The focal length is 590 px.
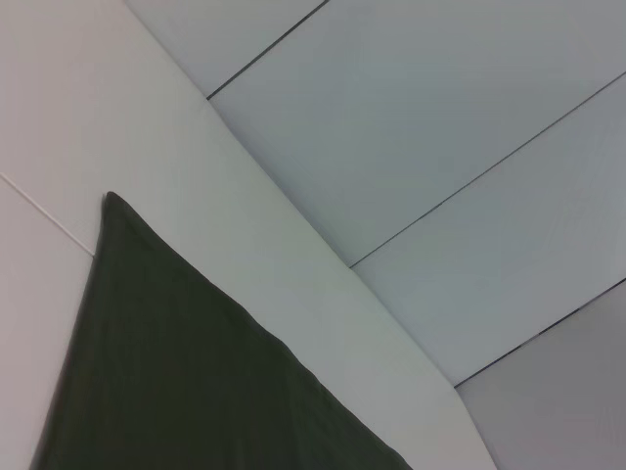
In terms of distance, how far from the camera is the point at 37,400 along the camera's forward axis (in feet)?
0.798

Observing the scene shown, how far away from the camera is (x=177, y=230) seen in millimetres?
483

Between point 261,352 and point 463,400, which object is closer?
point 261,352

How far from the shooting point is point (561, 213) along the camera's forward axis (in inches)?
41.37

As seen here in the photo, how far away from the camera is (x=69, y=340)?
28.6 cm

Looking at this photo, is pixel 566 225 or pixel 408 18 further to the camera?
pixel 566 225

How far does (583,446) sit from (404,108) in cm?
62.4

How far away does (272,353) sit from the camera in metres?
0.484

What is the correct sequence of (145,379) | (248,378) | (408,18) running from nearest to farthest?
(145,379) → (248,378) → (408,18)

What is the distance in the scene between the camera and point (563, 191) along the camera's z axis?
1.031 metres

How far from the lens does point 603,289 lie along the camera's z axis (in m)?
1.134

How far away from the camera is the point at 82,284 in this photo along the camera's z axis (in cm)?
32.4

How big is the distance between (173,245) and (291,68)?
20.41 inches

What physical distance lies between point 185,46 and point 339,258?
1.402 ft

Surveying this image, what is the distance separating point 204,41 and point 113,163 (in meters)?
0.471

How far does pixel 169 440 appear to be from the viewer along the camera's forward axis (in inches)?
11.77

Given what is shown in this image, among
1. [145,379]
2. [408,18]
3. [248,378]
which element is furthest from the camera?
[408,18]

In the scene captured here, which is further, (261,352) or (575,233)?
(575,233)

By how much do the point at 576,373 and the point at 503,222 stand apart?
30.3cm

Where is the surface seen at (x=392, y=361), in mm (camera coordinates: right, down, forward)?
(127, 181, 877)

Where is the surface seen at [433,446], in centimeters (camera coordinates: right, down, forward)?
(16.3, 26.6, 76.8)

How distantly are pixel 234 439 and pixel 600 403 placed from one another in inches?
34.15

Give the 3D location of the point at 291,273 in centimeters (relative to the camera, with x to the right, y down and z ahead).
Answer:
(-1.7, 4.1, 70.7)
